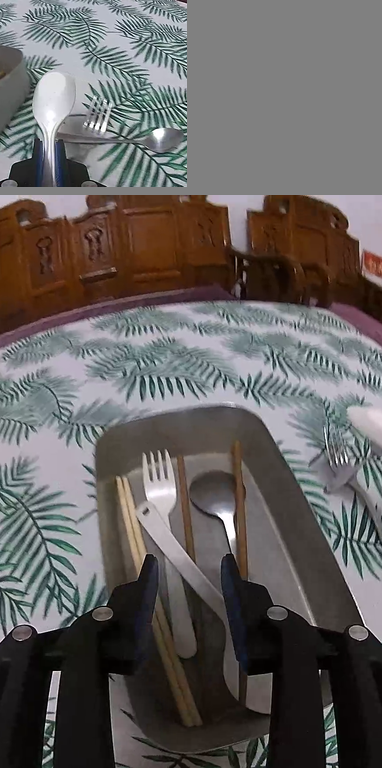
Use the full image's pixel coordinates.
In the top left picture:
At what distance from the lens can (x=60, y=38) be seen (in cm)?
35.0

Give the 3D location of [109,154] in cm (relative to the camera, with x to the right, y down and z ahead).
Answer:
(1.8, 6.3, 20.6)

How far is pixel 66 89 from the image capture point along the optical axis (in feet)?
0.468

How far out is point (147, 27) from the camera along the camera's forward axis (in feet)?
1.323

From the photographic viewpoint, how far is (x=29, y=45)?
337 mm

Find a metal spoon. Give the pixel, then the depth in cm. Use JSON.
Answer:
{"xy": [164, 139], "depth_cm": 21.9}

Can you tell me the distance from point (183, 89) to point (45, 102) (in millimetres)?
222

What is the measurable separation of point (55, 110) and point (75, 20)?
31.3 cm

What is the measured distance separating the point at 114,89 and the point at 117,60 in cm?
6.5

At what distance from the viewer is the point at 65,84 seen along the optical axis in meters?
0.145

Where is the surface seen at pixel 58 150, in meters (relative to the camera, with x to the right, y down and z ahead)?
(-0.019, 0.032, 0.108)

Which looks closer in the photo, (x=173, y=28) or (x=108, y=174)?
(x=108, y=174)

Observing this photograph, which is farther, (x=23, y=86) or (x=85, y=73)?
(x=85, y=73)

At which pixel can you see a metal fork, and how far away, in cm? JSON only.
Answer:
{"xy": [98, 113], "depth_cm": 24.2}

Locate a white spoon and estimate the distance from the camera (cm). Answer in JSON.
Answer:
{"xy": [54, 98], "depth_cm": 13.7}

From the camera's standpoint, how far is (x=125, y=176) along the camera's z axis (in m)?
0.190

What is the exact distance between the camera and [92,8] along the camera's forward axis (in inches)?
17.83

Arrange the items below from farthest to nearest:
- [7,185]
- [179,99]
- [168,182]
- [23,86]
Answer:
[179,99]
[23,86]
[168,182]
[7,185]

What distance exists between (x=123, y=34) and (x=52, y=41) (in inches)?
5.30

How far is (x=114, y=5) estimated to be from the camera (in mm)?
471
